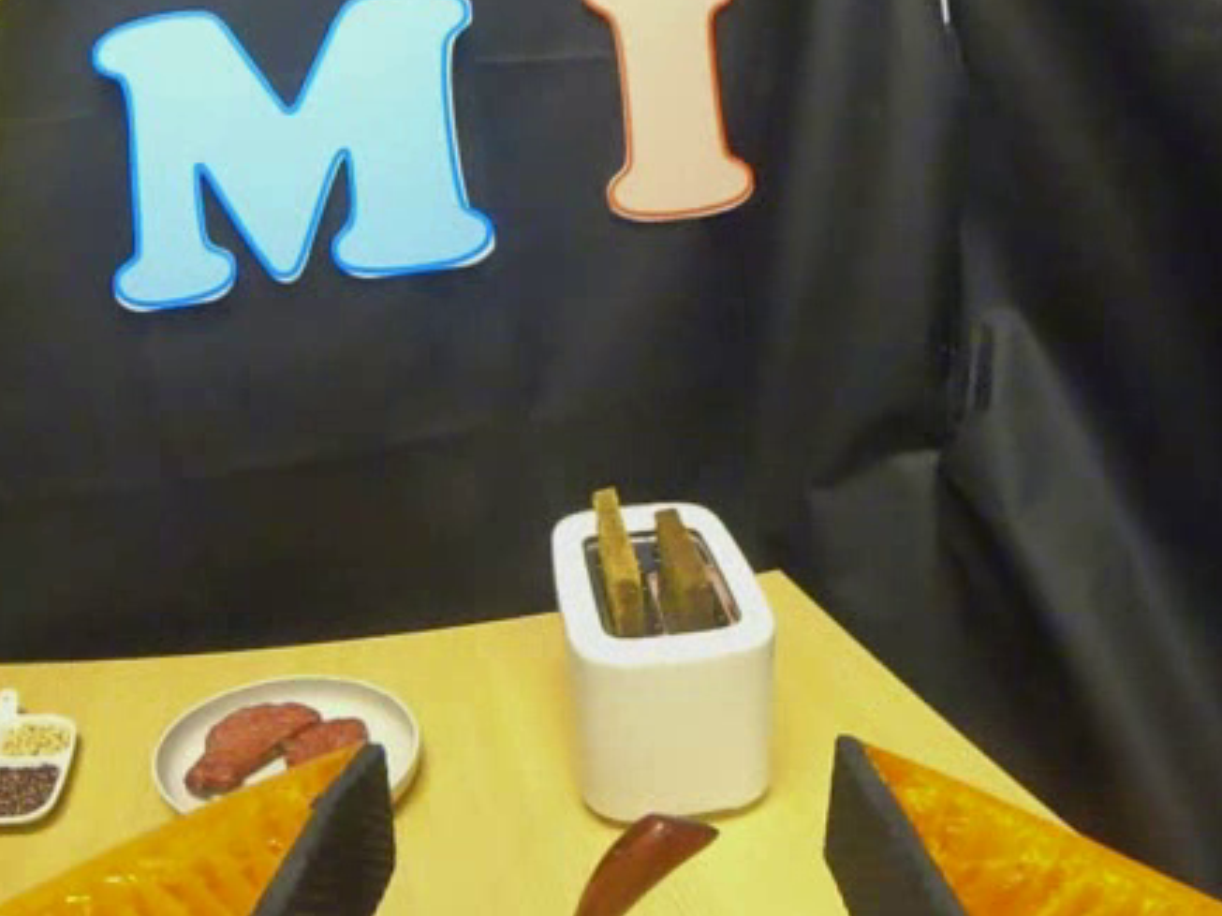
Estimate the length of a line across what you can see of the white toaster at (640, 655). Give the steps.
Physical size ≈ 12.1 cm
Opposite edges: (567, 660), (775, 647)
Size in pixels = √((775 - 567)² + (660 - 647)²) = 208 px
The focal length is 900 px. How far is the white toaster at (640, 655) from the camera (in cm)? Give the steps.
Depth = focal length × physical size / size in pixels = 900 × 12.1 / 208 = 52.4 cm
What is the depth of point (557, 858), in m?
0.505
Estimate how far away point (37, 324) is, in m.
0.722
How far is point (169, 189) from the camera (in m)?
0.755
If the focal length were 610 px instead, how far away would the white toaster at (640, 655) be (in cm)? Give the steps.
Depth = focal length × physical size / size in pixels = 610 × 12.1 / 208 = 35.5 cm
